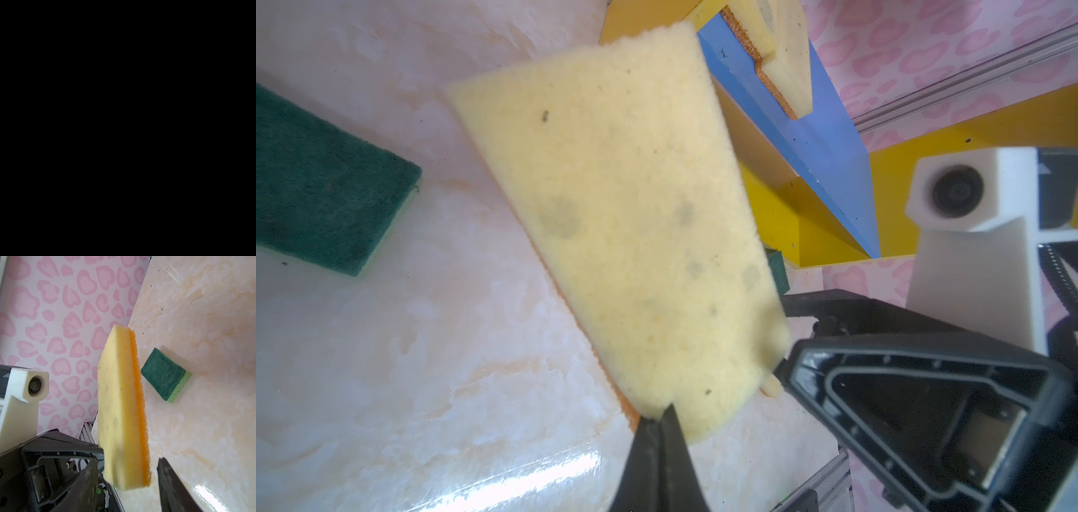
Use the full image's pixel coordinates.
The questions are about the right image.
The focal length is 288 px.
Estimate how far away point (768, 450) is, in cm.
44.0
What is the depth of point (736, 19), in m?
0.213
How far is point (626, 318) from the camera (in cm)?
8.0
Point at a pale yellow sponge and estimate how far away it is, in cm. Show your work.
Location: (625, 222)
Endpoints: (567, 50), (693, 442)
Size in the image = √((693 − 567)² + (442 − 50)²) = 412 px
Physical size ≈ 11.1 cm
Distance from the camera = focal length × physical size ÷ size in the image = 288 × 11.1 ÷ 412 = 7.8 cm
